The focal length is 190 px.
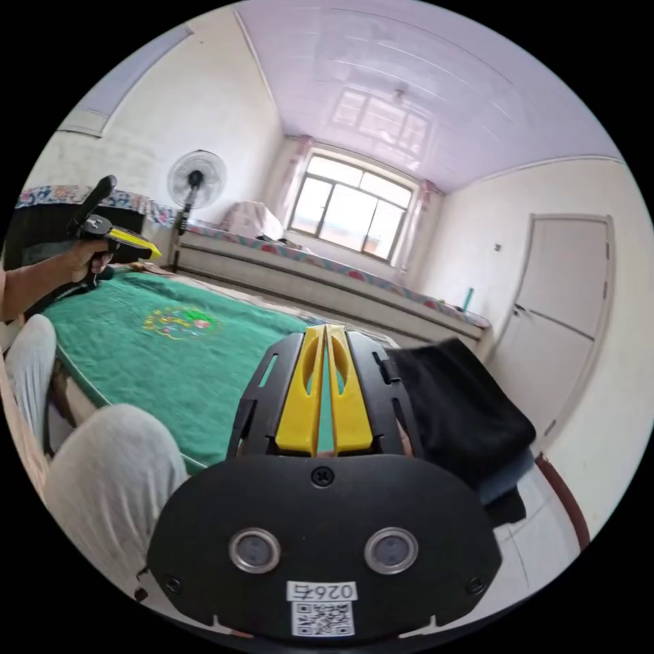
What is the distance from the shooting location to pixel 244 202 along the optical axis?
2.26 meters

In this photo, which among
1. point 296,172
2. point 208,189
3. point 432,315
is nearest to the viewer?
point 208,189

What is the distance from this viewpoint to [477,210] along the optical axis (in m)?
1.93

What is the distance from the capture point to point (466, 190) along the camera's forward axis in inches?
84.88

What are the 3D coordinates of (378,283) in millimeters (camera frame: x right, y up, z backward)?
(451, 453, -1706)

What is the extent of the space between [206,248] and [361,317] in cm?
167.5

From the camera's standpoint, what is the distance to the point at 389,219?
3180 mm

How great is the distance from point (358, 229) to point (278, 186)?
165.0 cm

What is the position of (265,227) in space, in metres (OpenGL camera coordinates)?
(-0.904, 1.464, -2.387)

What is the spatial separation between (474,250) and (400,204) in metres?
1.81

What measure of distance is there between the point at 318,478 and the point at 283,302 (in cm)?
175.3

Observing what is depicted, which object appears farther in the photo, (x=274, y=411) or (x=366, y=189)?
(x=366, y=189)

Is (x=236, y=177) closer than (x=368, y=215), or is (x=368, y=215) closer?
(x=236, y=177)

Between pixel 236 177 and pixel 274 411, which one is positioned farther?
pixel 236 177

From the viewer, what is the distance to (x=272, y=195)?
2.76 m

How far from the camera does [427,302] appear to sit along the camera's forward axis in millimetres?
1791

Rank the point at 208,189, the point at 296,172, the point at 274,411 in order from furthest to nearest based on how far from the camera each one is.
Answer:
the point at 296,172 > the point at 208,189 > the point at 274,411

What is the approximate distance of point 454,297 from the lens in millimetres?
2304

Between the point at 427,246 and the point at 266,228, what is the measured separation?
278.5 centimetres

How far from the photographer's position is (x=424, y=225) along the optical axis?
2951mm

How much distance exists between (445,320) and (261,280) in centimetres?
192.5

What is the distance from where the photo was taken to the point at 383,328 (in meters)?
1.87

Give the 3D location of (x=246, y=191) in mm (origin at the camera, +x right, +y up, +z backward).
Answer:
(-1281, 2164, -2322)
